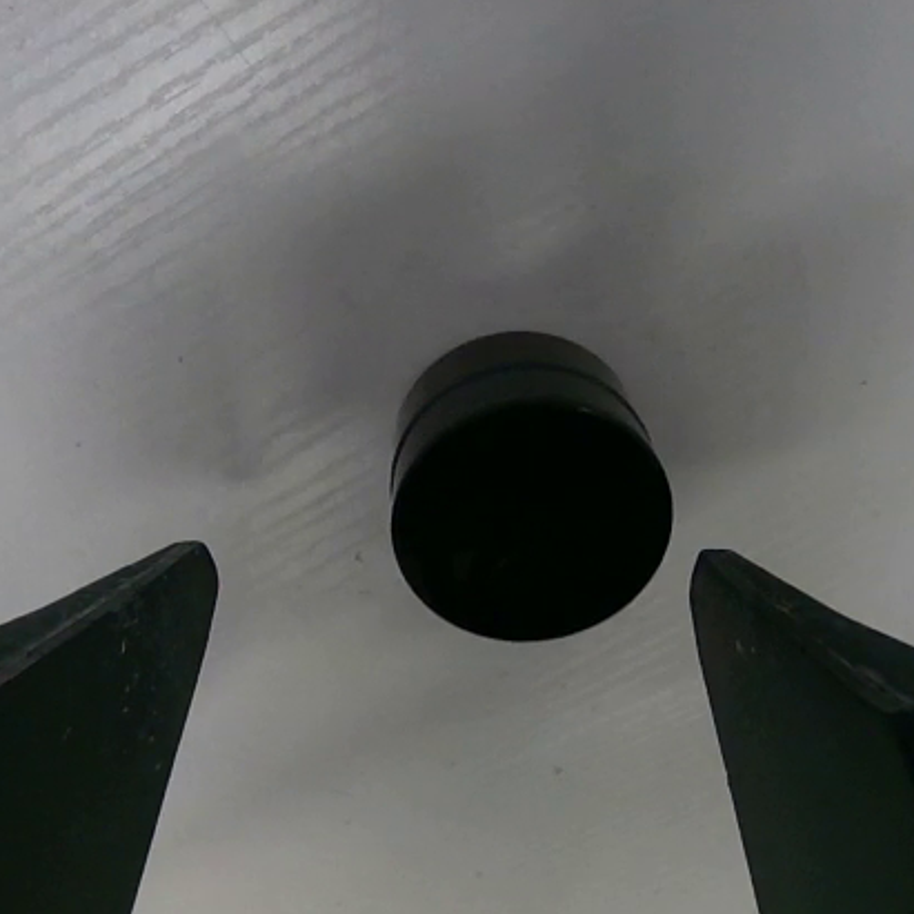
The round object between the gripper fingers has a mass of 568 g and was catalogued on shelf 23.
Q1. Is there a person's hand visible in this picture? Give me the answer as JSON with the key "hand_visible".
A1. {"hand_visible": false}

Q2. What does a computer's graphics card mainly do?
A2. A graphics card mainly processes and renders the images shown on a computer's display.

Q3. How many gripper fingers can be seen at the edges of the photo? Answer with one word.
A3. Two

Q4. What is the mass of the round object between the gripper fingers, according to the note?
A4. It is 568 g.

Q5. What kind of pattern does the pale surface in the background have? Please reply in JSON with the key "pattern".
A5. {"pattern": "wood grain"}

